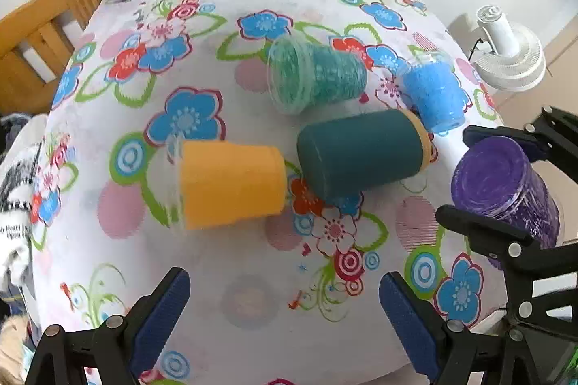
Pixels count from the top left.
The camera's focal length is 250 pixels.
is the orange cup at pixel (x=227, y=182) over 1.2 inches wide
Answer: yes
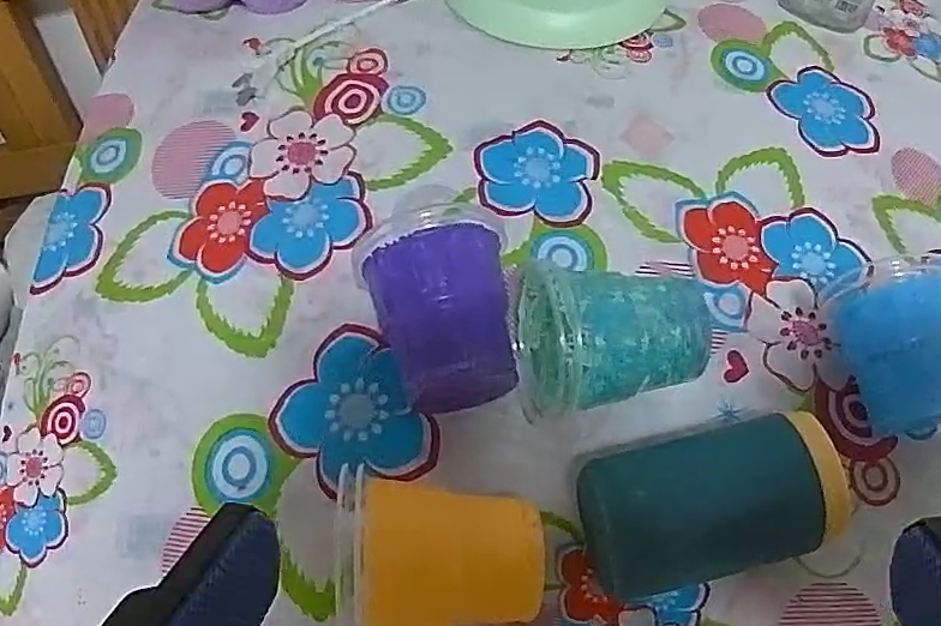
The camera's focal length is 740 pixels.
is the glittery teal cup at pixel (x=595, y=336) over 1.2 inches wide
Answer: yes
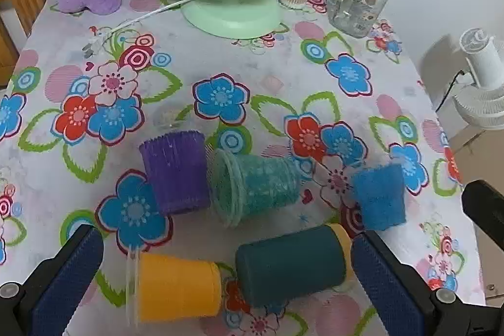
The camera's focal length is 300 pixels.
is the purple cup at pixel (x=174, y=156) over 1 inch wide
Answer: yes
